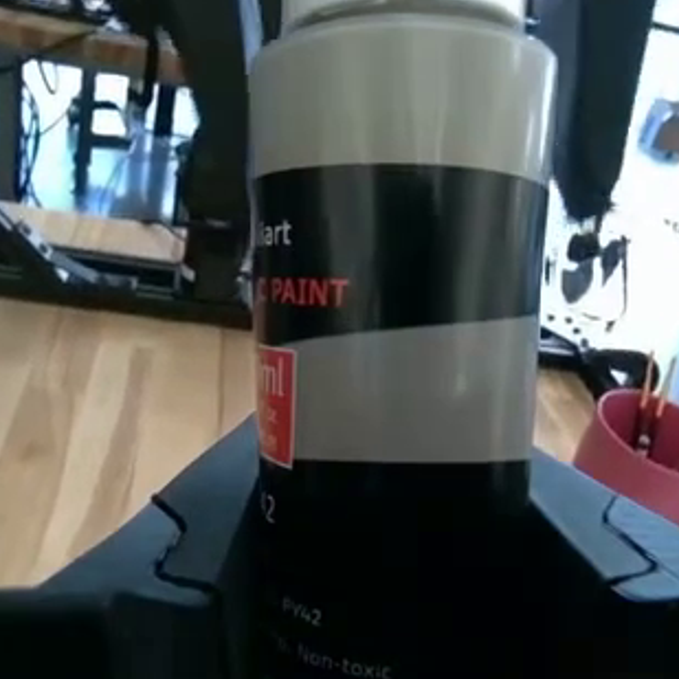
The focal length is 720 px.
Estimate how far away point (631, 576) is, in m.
0.061
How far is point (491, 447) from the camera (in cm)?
7.2
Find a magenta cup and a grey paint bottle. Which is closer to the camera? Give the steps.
Magenta cup: at (642, 475), depth: about 37.9 cm
Grey paint bottle: at (403, 78), depth: about 6.8 cm
Depths: 6.8 < 37.9
Closer: grey paint bottle
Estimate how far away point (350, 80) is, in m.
0.069
